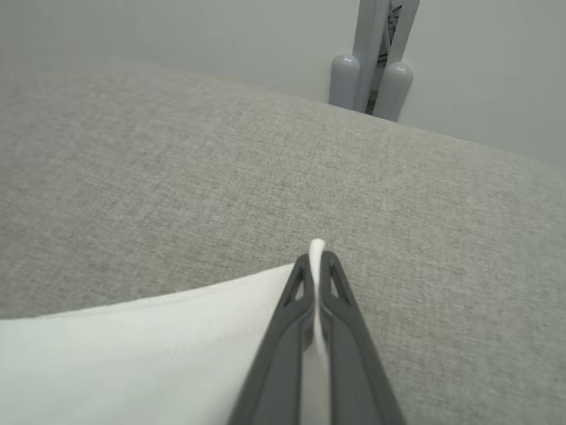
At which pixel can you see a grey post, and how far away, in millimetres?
(374, 59), 392 mm
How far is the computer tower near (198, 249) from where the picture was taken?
not visible
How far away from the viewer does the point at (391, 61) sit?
386 mm
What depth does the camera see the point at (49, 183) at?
137 mm
